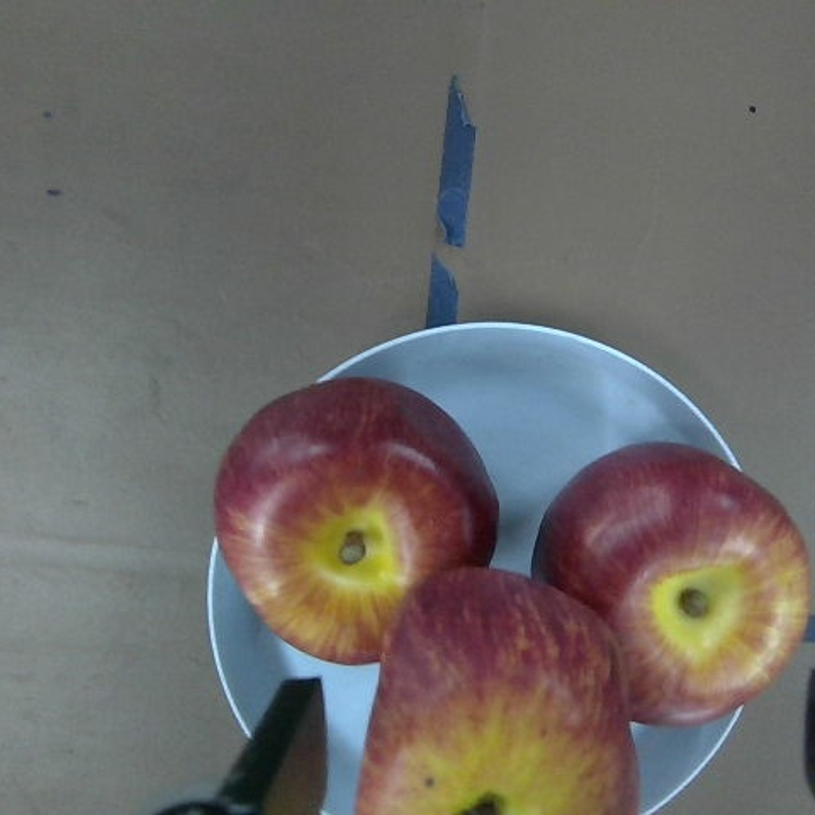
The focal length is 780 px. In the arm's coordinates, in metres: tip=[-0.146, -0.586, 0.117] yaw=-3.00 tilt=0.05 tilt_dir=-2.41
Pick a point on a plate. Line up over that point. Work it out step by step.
Plate: pixel (542, 398)
Spot straight below the gripper: (562, 697)
Gap right in the picture ≈ 0.006 m, after correcting for the viewing angle (in raw pixels, the point is left of the landing spot)
Gap up in the picture ≈ 0.055 m
Picture right, in the arm's axes = (cos(yaw), sin(yaw)) = (cos(-3.00), sin(-3.00)) = (-0.990, -0.141)
Picture up, in the arm's axes = (-sin(yaw), cos(yaw)) = (0.141, -0.990)
Move = gap right * picture right + gap up * picture up = 0.006 * (-0.990, -0.141) + 0.055 * (0.141, -0.990) = (0.002, -0.055) m
New position = tip + move = (-0.146, -0.586) + (0.002, -0.055) = (-0.144, -0.641) m
Length of the move = sqrt(0.002^2 + (-0.055)^2) = 0.055 m
Lined up before the move (within 0.02 m)? 0.055 >= 0.02, so no
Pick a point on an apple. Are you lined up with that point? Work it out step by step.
Apple: pixel (354, 491)
Spot straight below the gripper: (562, 697)
Gap right in the picture ≈ -0.046 m
Gap up in the picture ≈ 0.037 m
Picture right, in the arm's axes = (cos(yaw), sin(yaw)) = (cos(-3.00), sin(-3.00)) = (-0.990, -0.141)
Picture up, in the arm's axes = (-sin(yaw), cos(yaw)) = (0.141, -0.990)
Move = gap right * picture right + gap up * picture up = -0.046 * (-0.990, -0.141) + 0.037 * (0.141, -0.990) = (0.051, -0.030) m
New position = tip + move = (-0.146, -0.586) + (0.051, -0.030) = (-0.095, -0.616) m
Length of the move = sqrt(0.051^2 + (-0.030)^2) = 0.059 m
Lined up (within 0.02 m)? 0.059 >= 0.02, so no
